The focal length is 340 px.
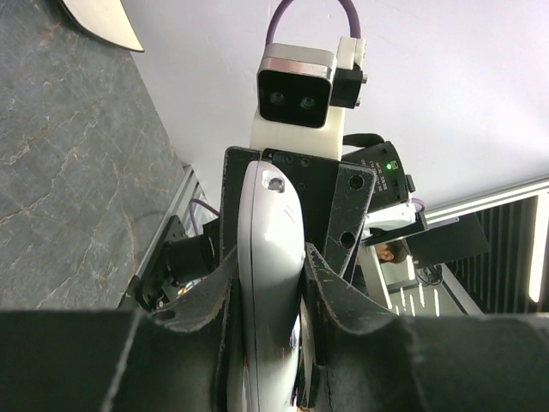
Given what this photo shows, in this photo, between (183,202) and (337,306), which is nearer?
(337,306)

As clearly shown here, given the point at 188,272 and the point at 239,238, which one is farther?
the point at 188,272

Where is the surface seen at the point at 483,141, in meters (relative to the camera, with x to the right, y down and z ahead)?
(0.464, -0.150, 0.760)

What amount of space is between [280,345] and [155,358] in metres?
0.072

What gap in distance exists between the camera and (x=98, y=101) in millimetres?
442

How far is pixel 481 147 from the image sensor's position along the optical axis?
0.767m

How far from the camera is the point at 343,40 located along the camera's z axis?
190mm

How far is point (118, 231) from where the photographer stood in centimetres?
40.6

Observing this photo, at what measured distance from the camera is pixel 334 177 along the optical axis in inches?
7.56

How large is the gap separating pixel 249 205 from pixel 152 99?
646 mm

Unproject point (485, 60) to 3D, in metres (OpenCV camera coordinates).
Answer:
(0.417, -0.297, 0.676)

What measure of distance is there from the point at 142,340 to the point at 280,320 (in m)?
0.071

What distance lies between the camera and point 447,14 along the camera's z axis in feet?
2.075

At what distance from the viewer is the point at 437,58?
67.0 centimetres

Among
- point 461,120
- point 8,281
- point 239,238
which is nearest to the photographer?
point 239,238

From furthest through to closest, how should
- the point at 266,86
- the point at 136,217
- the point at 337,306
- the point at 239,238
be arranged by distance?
the point at 136,217, the point at 266,86, the point at 239,238, the point at 337,306

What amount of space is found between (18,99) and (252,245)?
1.087ft

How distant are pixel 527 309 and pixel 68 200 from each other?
354.5cm

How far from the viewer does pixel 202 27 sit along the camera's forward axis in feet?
2.018

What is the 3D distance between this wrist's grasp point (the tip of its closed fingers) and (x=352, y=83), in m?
0.101

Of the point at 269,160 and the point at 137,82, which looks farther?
the point at 137,82

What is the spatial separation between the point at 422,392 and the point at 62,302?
336 millimetres

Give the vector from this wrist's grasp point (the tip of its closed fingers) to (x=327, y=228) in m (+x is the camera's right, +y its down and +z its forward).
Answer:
(0.028, -0.007, 0.036)

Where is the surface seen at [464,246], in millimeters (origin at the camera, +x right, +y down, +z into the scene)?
(528, 114, 956)

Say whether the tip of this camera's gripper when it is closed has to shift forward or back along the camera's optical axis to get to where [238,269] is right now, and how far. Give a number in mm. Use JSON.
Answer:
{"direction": "back", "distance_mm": 41}

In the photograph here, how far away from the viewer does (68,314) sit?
0.034m

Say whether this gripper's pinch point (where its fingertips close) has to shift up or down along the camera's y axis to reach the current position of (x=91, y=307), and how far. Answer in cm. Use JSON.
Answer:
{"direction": "down", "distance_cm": 7.9}
